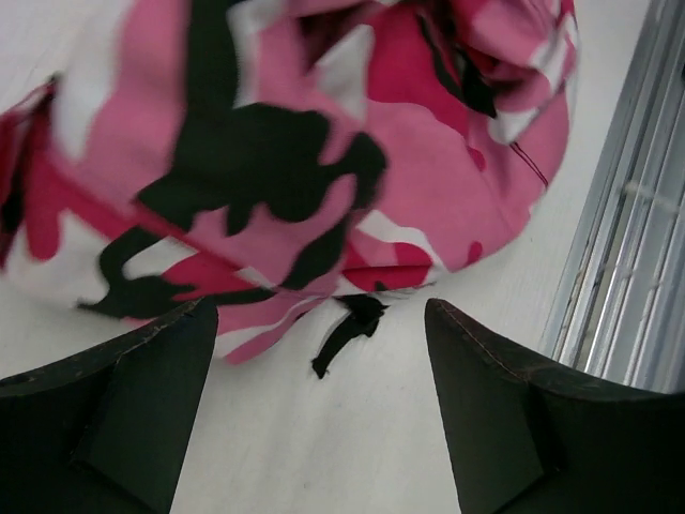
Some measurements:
The surface at (305, 303) is at a depth of 22.8 cm.
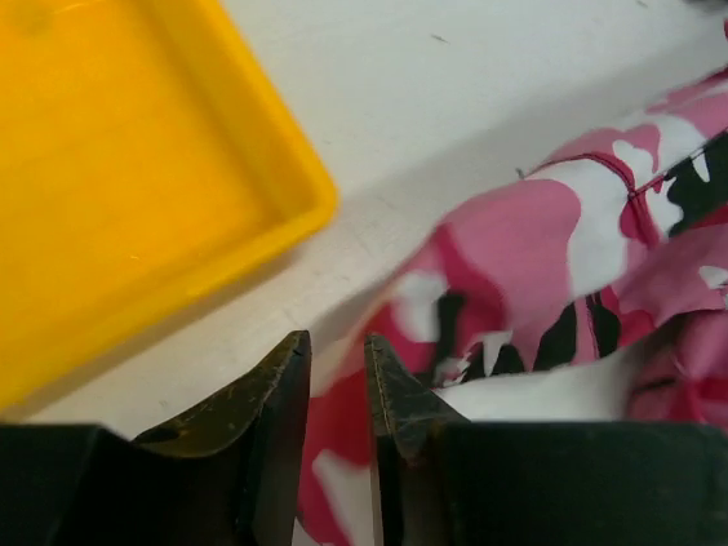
The surface at (465, 5) is at a depth of 39.6 cm.
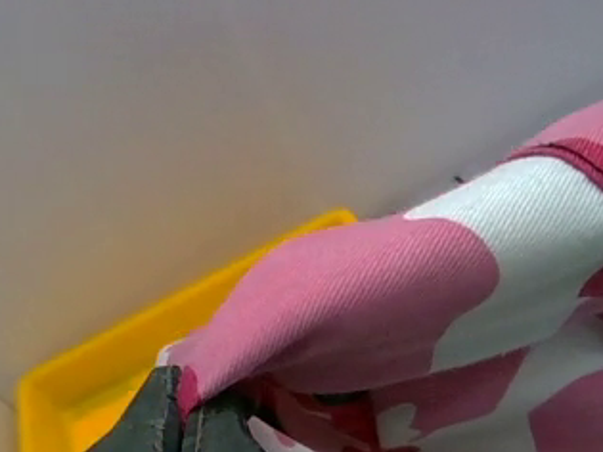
The surface at (393, 104) is at a depth of 71.3 cm.
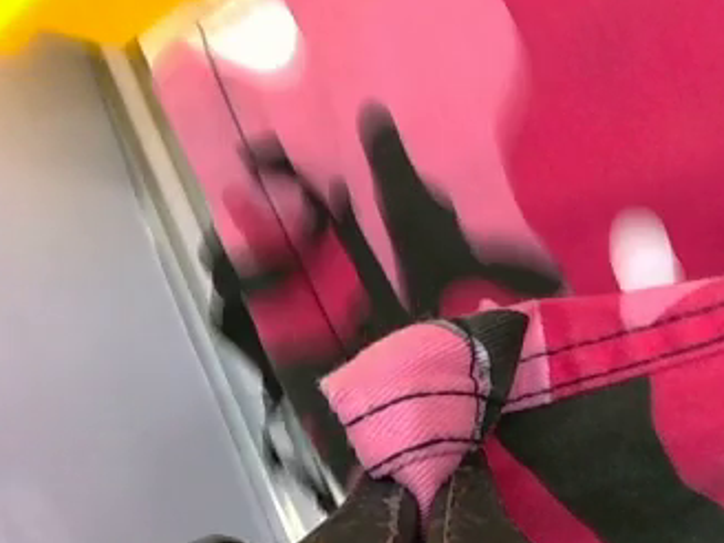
The surface at (23, 307) is at a depth of 32.1 cm.
